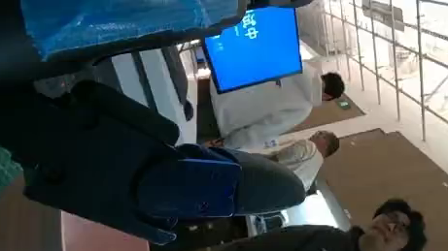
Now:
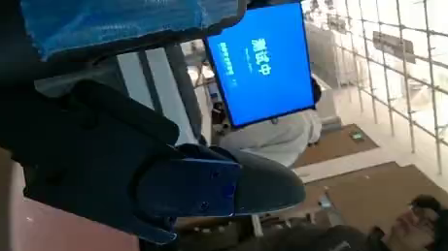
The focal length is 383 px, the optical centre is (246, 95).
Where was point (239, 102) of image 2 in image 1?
[226, 68]
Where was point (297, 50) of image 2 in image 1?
[285, 14]
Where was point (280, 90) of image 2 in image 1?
[267, 55]
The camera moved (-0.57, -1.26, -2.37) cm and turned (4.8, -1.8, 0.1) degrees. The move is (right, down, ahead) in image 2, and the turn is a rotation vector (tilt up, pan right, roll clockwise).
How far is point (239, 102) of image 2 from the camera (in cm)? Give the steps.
Match in image 1: (226, 68)
Lens distortion: small
With the camera's turn undone = (226, 68) rotated by (-4.8, 1.8, -0.1) degrees = (238, 100)
Disparity in y = 100 − 102 = -2 px, too small to triangulate
Estimated depth ≈ 138.4 cm
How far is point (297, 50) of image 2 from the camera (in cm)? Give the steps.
Match in image 1: (285, 14)
Lens distortion: small
With the camera's turn undone = (285, 14) rotated by (-4.8, 1.8, -0.1) degrees = (296, 47)
Disparity in y = 47 − 50 = -3 px, too small to triangulate
Estimated depth ≈ 135.4 cm
